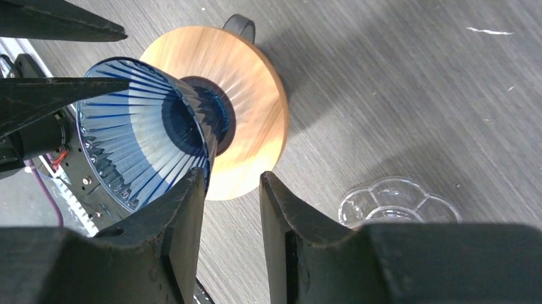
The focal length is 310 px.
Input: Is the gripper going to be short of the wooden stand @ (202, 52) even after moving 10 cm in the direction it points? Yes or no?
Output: No
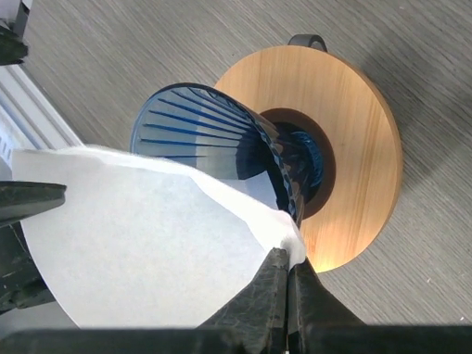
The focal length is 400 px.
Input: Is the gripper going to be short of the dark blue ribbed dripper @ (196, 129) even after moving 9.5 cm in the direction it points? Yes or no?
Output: No
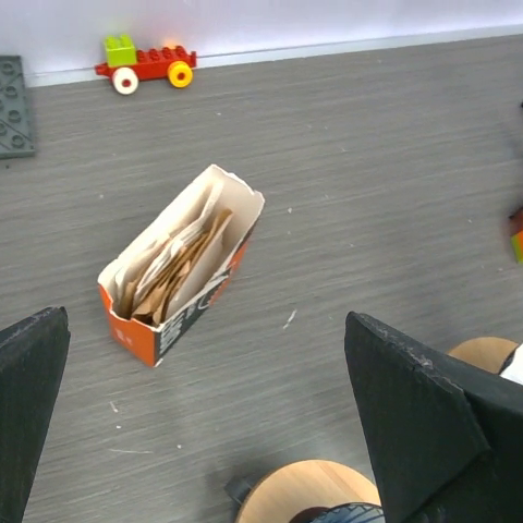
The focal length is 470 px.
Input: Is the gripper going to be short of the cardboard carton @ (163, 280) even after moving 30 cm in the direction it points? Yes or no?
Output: No
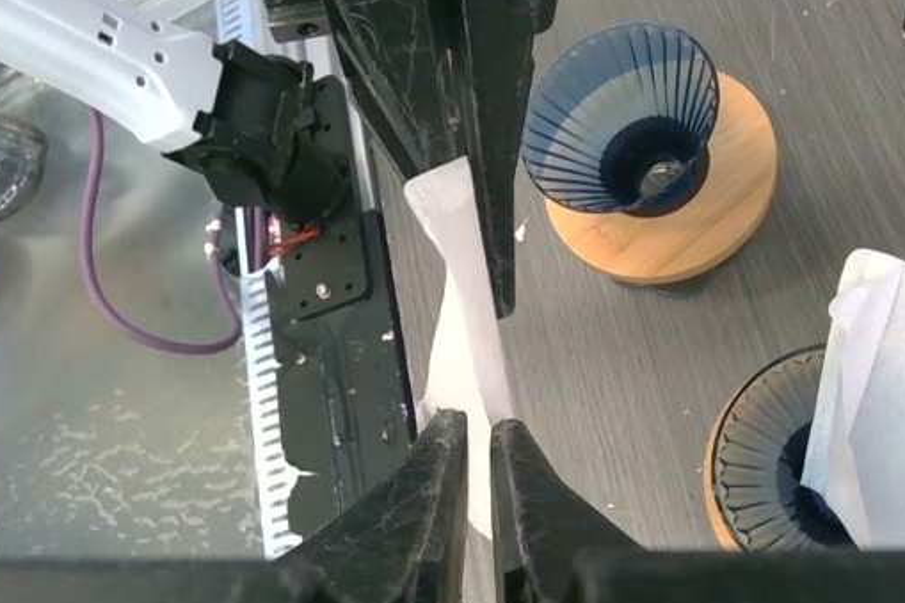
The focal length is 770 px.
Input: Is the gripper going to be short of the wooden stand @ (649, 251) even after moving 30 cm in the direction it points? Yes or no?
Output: No
